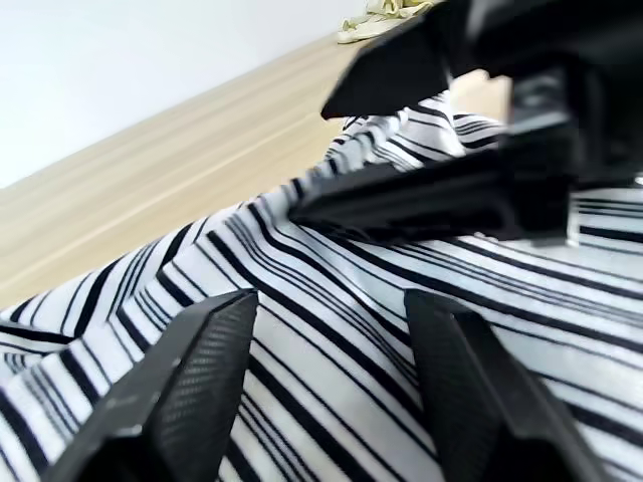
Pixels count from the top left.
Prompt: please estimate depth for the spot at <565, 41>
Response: Approximately 0.067 m.

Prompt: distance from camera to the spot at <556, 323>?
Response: Roughly 0.091 m.

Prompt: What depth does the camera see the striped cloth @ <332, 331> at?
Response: About 0.106 m.

